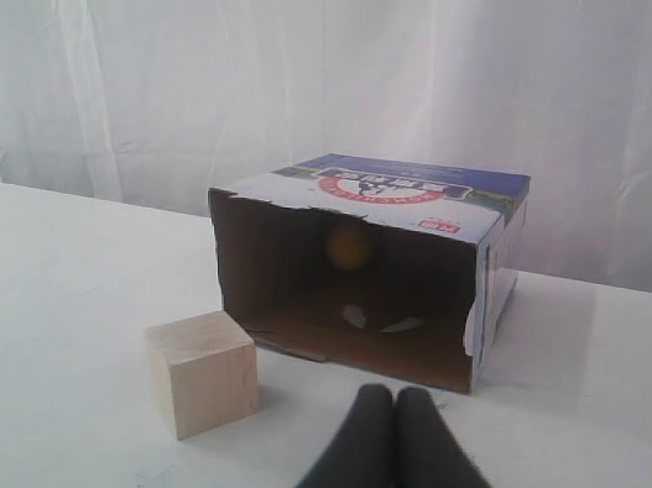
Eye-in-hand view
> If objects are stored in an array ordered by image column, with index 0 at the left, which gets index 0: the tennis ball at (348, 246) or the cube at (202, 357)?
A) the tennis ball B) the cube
B)
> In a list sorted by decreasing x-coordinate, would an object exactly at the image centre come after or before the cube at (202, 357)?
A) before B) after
A)
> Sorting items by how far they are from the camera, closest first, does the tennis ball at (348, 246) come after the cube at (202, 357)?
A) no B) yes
B)
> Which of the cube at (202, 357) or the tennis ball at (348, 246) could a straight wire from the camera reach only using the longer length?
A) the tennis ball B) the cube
A)
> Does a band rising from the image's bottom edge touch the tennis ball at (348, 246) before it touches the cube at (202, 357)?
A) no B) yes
A)
